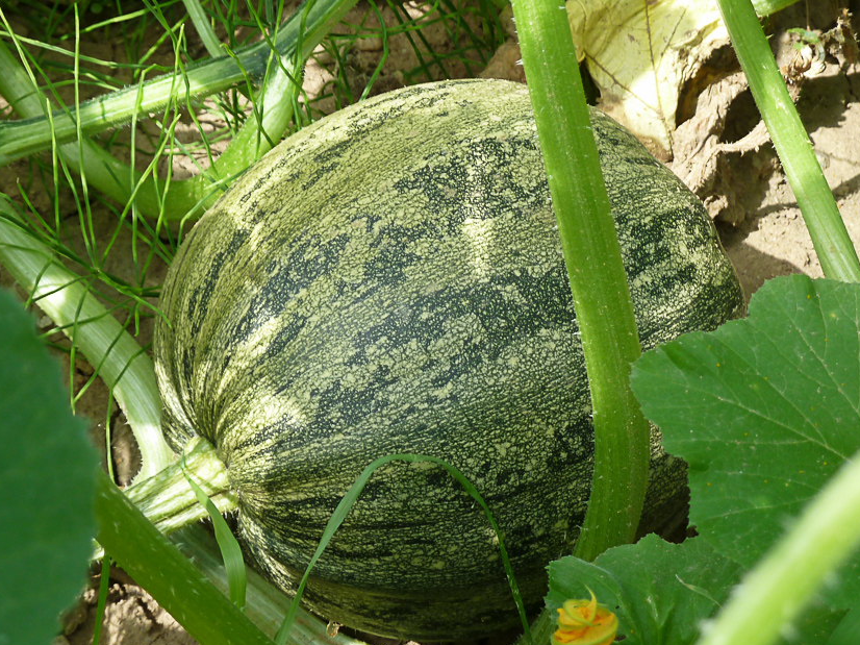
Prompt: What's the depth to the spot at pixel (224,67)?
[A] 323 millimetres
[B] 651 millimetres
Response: [B] 651 millimetres

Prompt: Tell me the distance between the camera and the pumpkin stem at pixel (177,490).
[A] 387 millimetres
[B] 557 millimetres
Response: [B] 557 millimetres

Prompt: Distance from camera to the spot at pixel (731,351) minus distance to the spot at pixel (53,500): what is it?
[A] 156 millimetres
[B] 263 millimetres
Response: [A] 156 millimetres

